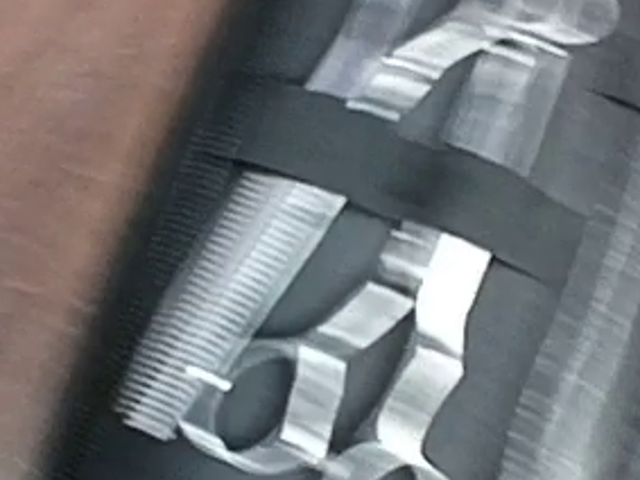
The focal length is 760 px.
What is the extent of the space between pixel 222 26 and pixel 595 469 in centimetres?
13.2

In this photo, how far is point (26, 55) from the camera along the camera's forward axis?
6.50 inches

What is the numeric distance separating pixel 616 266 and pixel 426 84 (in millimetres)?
60

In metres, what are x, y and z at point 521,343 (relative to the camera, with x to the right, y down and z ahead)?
(0.045, 0.022, 0.163)

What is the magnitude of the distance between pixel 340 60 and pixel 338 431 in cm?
7.9

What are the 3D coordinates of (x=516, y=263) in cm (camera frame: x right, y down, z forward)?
(4.4, 0.5, 16.5)

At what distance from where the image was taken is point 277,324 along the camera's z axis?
0.156 metres

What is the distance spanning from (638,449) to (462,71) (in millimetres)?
95

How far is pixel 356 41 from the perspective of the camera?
16.4cm

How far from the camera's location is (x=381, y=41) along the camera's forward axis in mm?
165

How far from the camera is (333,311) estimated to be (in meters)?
0.157

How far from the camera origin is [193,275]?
0.510 ft

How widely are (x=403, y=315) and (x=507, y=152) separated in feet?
0.145

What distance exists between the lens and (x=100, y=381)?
153 mm

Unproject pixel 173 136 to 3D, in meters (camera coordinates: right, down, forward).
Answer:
(-0.032, -0.023, 0.164)

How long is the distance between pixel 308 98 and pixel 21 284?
0.075 m

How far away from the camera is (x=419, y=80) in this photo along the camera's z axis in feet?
0.541

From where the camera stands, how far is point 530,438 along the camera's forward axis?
6.32 inches
